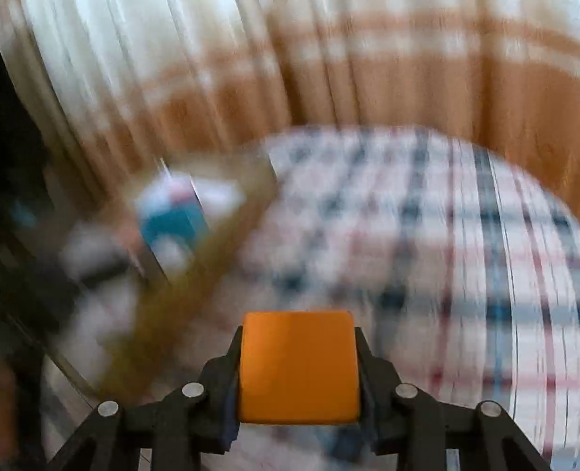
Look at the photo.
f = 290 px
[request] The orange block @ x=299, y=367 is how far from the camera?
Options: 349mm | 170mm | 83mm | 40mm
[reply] 83mm
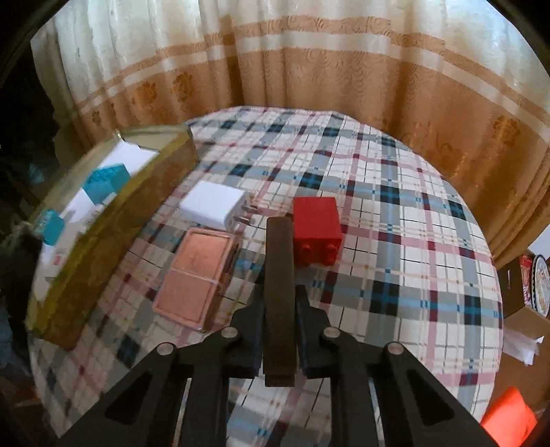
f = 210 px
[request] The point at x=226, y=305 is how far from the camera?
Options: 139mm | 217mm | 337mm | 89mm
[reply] 139mm
